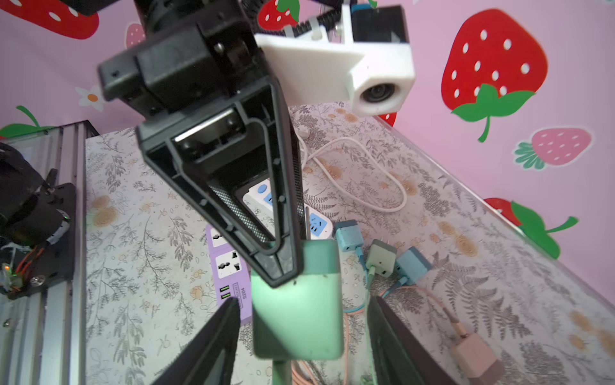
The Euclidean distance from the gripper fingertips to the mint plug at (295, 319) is 8 mm.
